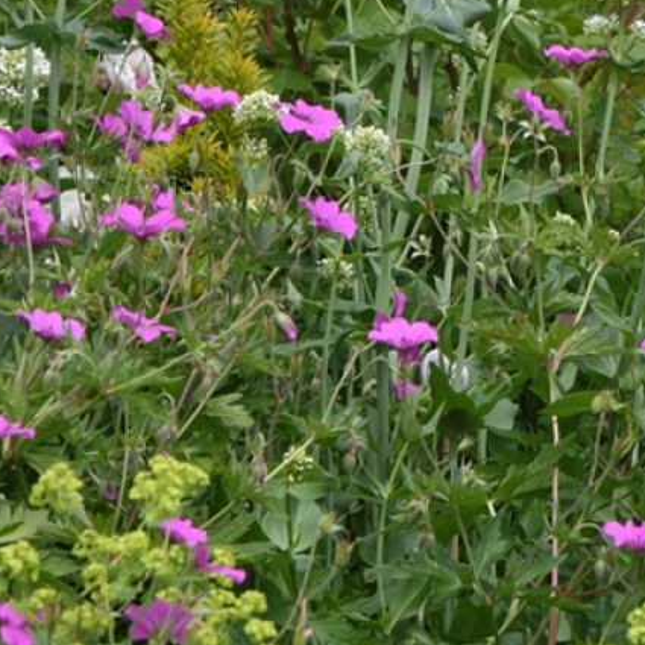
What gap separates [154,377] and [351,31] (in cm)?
83

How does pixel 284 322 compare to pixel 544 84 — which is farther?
pixel 544 84

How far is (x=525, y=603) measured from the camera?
4.89 meters

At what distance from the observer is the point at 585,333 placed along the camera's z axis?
5.10 metres

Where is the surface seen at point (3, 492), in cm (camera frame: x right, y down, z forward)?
(-36, 19, 500)

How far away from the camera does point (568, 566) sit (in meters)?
5.21

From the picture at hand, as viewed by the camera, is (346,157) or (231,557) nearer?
(231,557)

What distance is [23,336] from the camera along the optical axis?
5214mm

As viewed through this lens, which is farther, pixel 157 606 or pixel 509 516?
pixel 509 516

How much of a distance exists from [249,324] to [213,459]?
0.16 metres

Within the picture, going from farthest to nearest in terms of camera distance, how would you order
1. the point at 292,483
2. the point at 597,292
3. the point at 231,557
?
1. the point at 597,292
2. the point at 292,483
3. the point at 231,557

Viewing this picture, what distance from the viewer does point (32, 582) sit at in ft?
14.2

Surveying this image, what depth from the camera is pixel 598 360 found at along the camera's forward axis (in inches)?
208

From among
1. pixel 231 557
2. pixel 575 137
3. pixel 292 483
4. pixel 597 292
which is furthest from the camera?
pixel 575 137

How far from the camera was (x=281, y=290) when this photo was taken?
544 centimetres

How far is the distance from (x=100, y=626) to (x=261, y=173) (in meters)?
1.98

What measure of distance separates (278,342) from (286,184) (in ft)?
3.98

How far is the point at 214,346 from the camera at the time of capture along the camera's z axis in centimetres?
476

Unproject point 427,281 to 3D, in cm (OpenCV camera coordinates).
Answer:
(14, -6, 611)

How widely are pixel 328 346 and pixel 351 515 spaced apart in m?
0.22

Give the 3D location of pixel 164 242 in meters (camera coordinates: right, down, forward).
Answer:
(-0.19, -0.10, 5.28)

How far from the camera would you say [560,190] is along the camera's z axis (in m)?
6.54

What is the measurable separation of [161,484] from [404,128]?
106 inches
